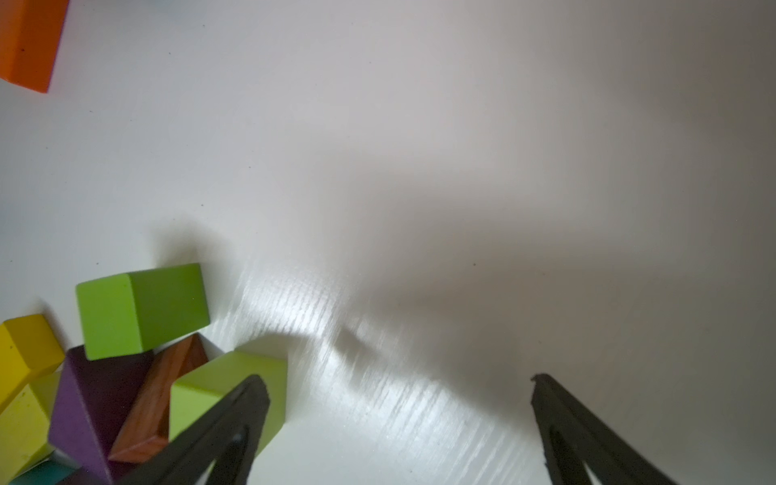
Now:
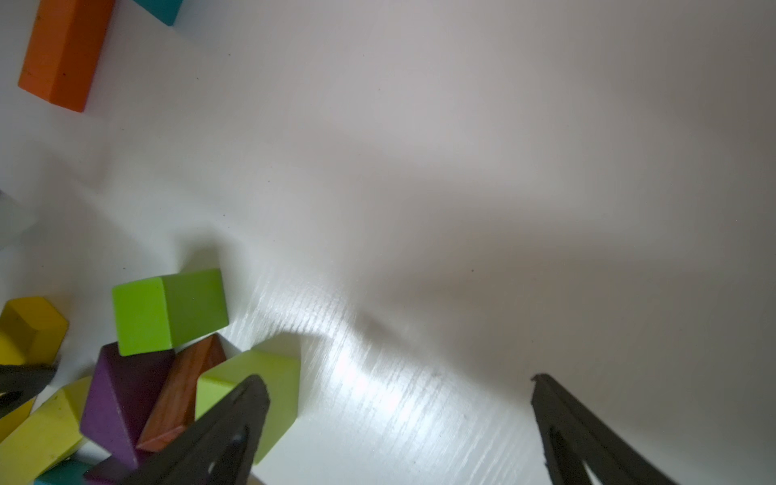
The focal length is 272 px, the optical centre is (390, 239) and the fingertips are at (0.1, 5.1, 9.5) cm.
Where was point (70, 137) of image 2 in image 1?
[33, 120]
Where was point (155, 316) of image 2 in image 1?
[125, 317]
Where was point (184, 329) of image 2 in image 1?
[160, 329]
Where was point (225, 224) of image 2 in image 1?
[204, 216]
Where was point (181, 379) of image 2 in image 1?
[158, 383]
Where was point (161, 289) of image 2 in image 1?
[129, 286]
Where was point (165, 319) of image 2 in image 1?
[135, 320]
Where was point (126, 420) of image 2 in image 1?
[97, 429]
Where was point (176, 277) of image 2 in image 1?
[147, 273]
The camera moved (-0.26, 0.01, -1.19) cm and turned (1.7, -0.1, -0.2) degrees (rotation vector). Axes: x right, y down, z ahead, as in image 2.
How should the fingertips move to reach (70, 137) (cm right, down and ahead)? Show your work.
Match in image 1: (33, 120)
Lens distortion: small
Without the rotation = (33, 120) rotated by (-1.7, 0.1, 0.2) degrees = (39, 129)
Parallax in x = 39 - 70 = -31 px
Pixels from centre = 39 - 390 = -351 px
Depth = (focal length * move right - pixels from centre * move ahead) / parallax = (272 * (-0.26) - (-351) * (-1.19)) / (-31) = (-70.72 - 417.69) / (-31) = -488.41 / (-31) = 15.8 cm
Right of the camera: about -18.6 cm
Down from the camera: about -5.5 cm
Offset = (right, down, depth) - fingertips = (-18.6, -5.5, 15.8) - (0.1, 5.1, 9.5) = (-18.7, -10.6, 6.3) cm
If I closed now, would that point be between the fingertips? no
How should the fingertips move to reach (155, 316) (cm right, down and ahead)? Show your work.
Match in image 1: (125, 317)
Lens distortion: small
Without the rotation = (125, 317) rotated by (-1.7, 0.1, 0.2) degrees = (123, 325)
Parallax in x = 123 - 155 = -32 px
Pixels from centre = 123 - 390 = -267 px
Depth = (focal length * move right - pixels from centre * move ahead) / parallax = (272 * (-0.26) - (-267) * (-1.19)) / (-32) = (-70.72 - 317.73) / (-32) = -388.45 / (-32) = 12.1 cm
Right of the camera: about -10.5 cm
Down from the camera: about 3.3 cm
Offset = (right, down, depth) - fingertips = (-10.5, 3.3, 12.1) - (0.1, 5.1, 9.5) = (-10.6, -1.8, 2.6) cm
If I closed now, would that point be between the fingertips? no
